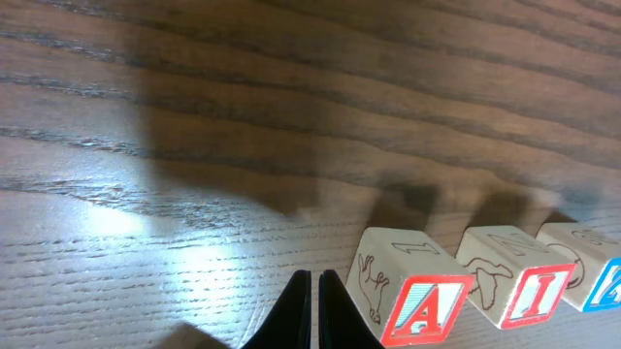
Tell me the distance between the spot at [14, 172] and the spot at [527, 116].
A: 173 mm
B: 43 mm
C: 86 mm
A: 173 mm
Now determine: the spot at [441, 265] or the spot at [591, 309], which is farther from the camera?
A: the spot at [441, 265]
B: the spot at [591, 309]
B: the spot at [591, 309]
Order the spot at [527, 116] and the spot at [14, 172] by distance to the camera: which is closest?
A: the spot at [527, 116]
B: the spot at [14, 172]
B: the spot at [14, 172]
Which has more distance from the camera: the spot at [543, 292] or the spot at [156, 234]?
A: the spot at [156, 234]
B: the spot at [543, 292]
B: the spot at [543, 292]
What distance is there between the spot at [441, 265] and the spot at [156, 234]?
A: 94 mm
B: 45 mm
A: 94 mm
Tell me the distance between the spot at [166, 143] and the spot at [591, 309].
A: 294 mm
B: 75 mm
C: 118 mm
D: 186 mm
D: 186 mm
Compute the depth of the spot at [166, 143] in camera coordinates.
A: 42 mm
B: 90 mm
B: 90 mm
